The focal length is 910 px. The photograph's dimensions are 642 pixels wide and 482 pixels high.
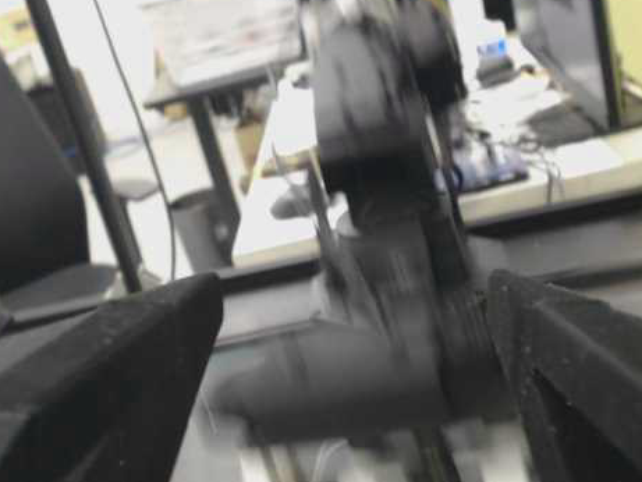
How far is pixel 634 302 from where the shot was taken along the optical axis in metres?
0.66

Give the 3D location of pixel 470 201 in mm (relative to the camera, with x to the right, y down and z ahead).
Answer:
(172, -46, 1046)

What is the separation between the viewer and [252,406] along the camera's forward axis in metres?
0.28

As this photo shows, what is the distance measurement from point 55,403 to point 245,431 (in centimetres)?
20.6

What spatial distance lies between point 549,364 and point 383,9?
27.3cm

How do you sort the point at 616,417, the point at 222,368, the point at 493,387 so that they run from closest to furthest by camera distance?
the point at 616,417, the point at 493,387, the point at 222,368

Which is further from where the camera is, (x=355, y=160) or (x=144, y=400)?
(x=355, y=160)

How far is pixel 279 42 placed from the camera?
1.85 m

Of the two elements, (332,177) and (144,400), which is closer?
(144,400)

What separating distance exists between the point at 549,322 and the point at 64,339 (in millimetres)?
62

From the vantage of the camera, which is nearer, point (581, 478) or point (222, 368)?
point (581, 478)

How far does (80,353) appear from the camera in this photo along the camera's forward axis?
0.340 ft

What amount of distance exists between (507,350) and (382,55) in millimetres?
222

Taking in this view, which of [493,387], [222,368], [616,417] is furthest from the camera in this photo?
[222,368]

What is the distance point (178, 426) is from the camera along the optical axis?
0.13 metres

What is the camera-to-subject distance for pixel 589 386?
10.6 cm

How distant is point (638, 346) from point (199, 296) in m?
0.07

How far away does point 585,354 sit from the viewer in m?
0.11

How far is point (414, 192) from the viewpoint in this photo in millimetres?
339

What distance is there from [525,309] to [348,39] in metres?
0.24

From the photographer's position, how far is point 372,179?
339mm

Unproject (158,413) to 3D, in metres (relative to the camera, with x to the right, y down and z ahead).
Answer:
(-0.024, 0.025, 0.131)

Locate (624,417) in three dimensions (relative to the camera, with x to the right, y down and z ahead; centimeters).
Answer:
(3.2, 1.9, 9.5)
